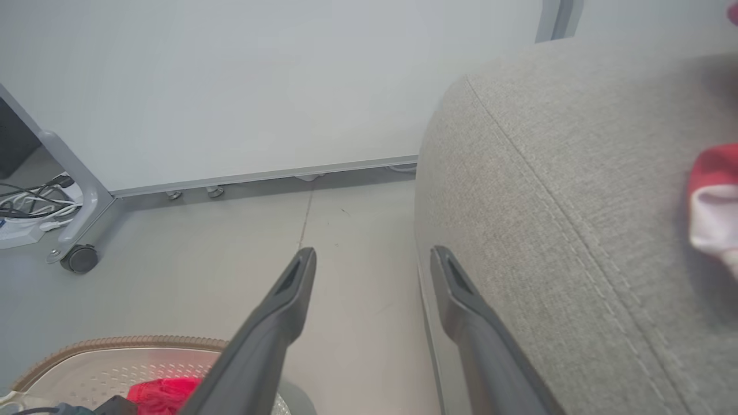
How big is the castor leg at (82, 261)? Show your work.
Physical size ≈ 5.8 cm
Opposite edges: (70, 249), (91, 270)
Apparent size = √((91 − 70)² + (270 − 249)²) = 30 px
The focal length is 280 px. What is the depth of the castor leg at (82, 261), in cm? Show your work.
Distance from the camera = focal length × physical size / apparent size = 280 × 5.8 / 30 = 54.1 cm
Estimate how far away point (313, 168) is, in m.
0.646
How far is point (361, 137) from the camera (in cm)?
59.8
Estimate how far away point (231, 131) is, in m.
0.571
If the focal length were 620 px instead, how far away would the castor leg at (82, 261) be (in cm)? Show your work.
Distance from the camera = focal length × physical size / apparent size = 620 × 5.8 / 30 = 119.9 cm
